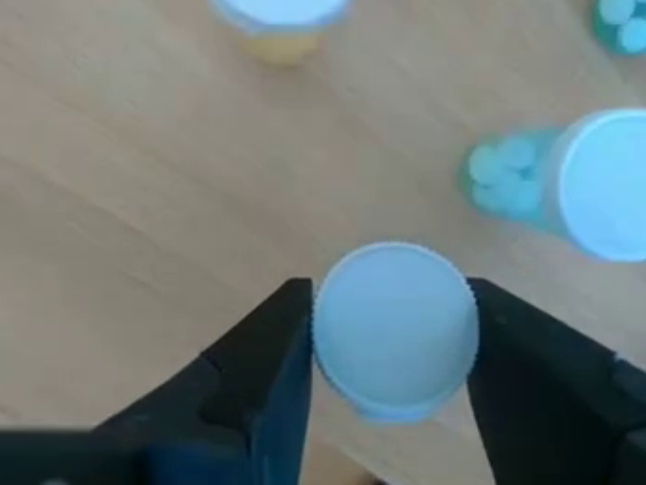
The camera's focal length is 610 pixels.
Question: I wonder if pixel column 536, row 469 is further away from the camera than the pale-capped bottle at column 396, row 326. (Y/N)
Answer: N

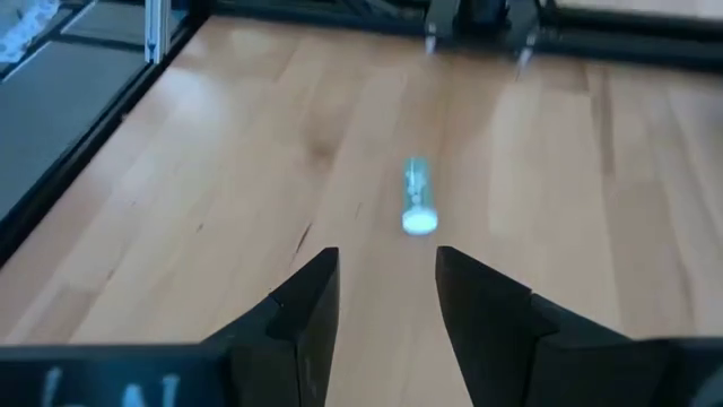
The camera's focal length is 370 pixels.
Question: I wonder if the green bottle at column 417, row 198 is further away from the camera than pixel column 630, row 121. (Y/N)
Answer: N

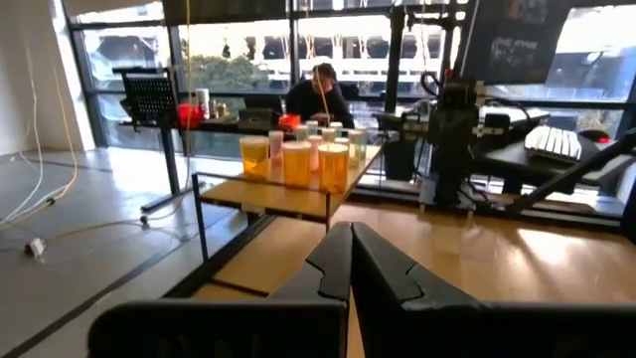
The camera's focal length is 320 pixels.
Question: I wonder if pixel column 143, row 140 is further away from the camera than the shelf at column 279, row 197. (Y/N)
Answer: Y

